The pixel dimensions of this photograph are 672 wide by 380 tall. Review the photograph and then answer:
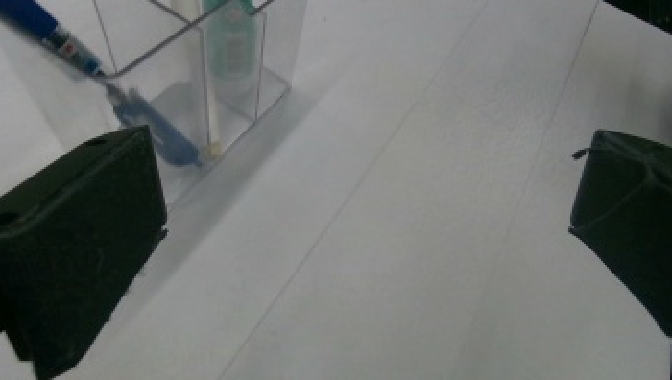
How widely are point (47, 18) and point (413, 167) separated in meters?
0.198

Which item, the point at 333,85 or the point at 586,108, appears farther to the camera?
the point at 586,108

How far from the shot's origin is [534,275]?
0.794 feet

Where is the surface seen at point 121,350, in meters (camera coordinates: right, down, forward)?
(-0.092, 0.069, 0.181)

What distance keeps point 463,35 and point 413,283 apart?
229mm

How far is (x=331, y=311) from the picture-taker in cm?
20.7

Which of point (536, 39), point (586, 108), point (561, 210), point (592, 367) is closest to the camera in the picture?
point (592, 367)

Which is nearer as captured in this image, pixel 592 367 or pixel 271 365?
pixel 271 365

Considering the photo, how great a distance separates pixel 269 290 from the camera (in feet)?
0.676

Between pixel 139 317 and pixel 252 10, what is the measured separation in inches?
5.67

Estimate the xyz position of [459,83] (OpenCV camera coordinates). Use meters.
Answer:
(0.094, -0.081, 0.315)

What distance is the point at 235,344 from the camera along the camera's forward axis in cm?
19.1

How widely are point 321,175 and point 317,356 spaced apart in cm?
10.0

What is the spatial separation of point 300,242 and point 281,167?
48 mm

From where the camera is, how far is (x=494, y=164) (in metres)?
0.280

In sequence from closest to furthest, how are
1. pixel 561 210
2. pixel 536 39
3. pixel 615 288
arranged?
pixel 615 288
pixel 561 210
pixel 536 39

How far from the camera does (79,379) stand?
0.172 metres

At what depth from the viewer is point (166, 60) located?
0.477 feet

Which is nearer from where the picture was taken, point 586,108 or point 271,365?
point 271,365

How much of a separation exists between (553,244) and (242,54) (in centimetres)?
21.2

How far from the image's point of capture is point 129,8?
166mm

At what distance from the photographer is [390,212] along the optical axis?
0.799 ft

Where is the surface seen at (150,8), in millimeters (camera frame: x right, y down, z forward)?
(-72, -70, 160)
